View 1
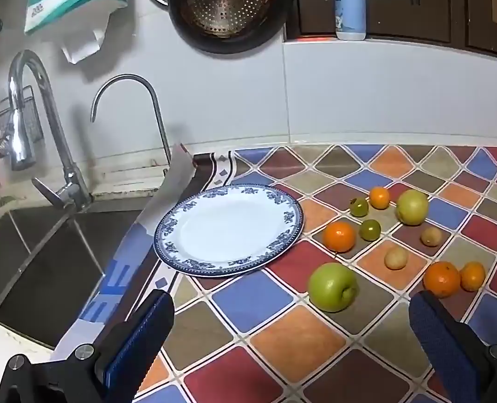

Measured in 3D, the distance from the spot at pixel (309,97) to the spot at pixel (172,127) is 289 mm.
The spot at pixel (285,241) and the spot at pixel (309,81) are 319 mm apart.
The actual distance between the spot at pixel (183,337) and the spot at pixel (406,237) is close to 305 mm.
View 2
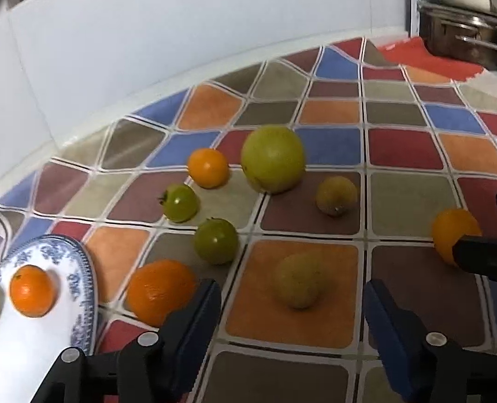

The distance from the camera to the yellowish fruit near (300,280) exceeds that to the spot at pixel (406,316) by 61 mm.
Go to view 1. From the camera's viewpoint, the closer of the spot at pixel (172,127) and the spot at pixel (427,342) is the spot at pixel (427,342).
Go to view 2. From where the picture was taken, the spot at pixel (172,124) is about 342 mm away.
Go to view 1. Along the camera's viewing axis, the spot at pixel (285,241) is 353 mm out.
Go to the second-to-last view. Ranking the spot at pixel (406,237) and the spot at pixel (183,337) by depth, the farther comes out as the spot at pixel (406,237).
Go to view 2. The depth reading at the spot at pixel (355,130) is 268 mm.
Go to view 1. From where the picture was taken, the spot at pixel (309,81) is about 495 mm away.
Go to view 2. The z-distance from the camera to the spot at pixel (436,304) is 123 mm.
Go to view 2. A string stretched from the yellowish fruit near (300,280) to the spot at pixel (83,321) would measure 139 mm.
